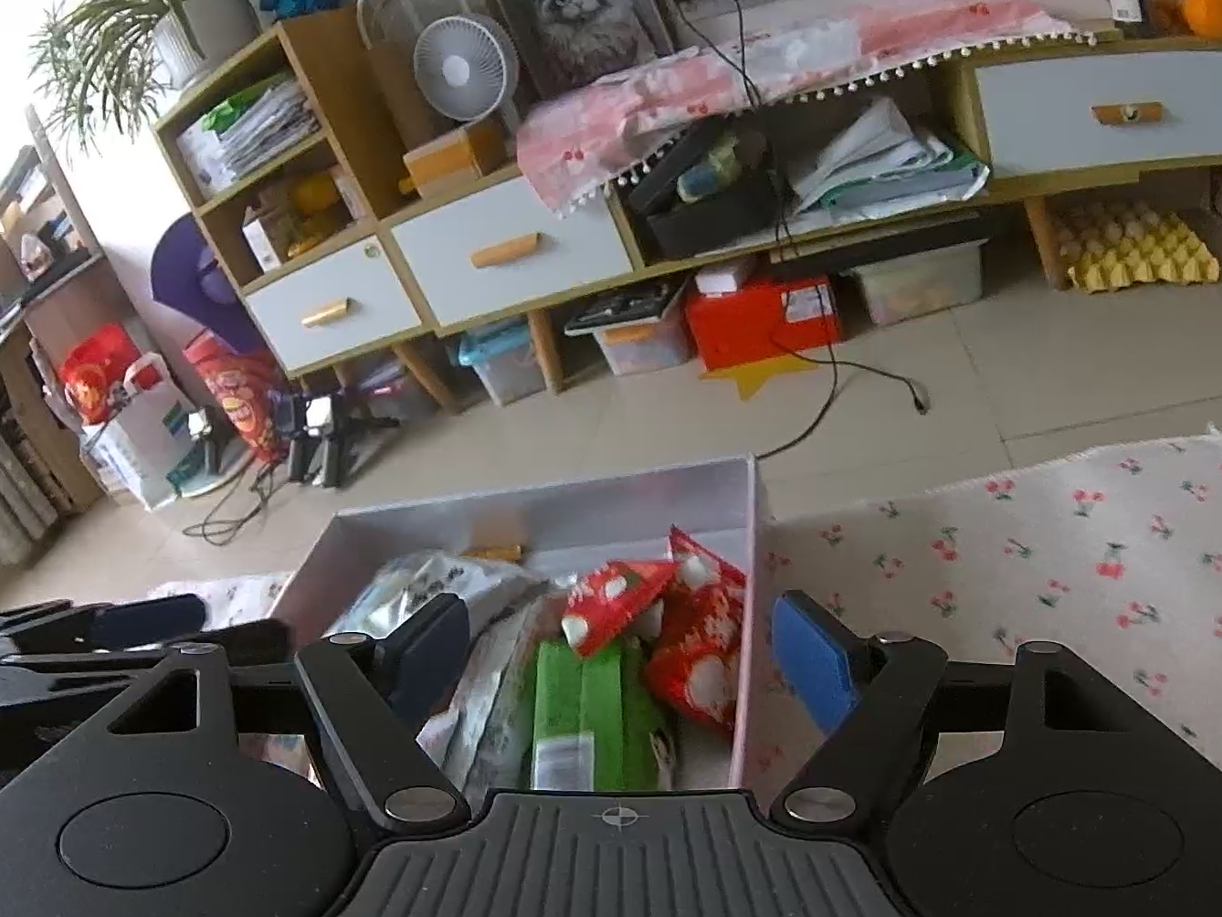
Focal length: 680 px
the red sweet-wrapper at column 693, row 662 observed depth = 236mm
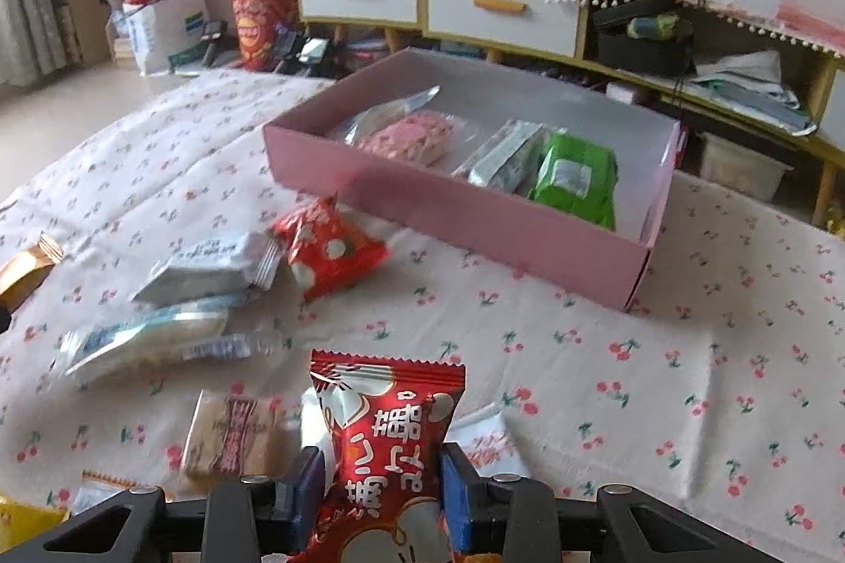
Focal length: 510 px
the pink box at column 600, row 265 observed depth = 248mm
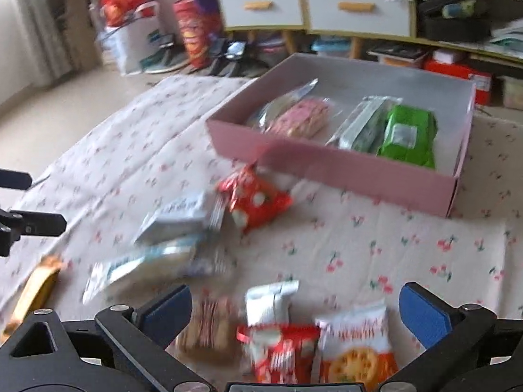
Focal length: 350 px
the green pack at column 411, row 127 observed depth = 301mm
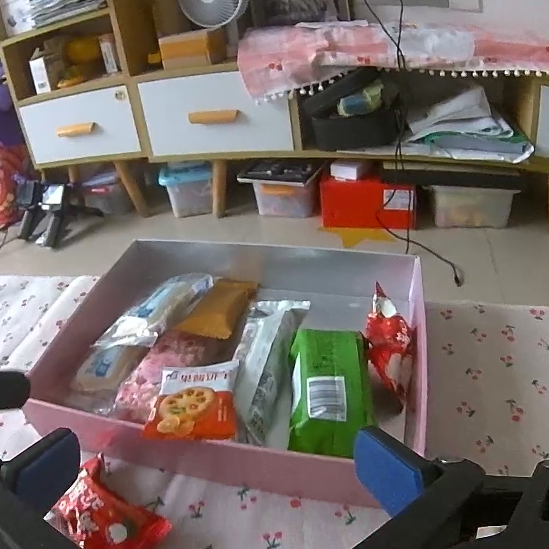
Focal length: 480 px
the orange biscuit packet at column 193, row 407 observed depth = 265mm
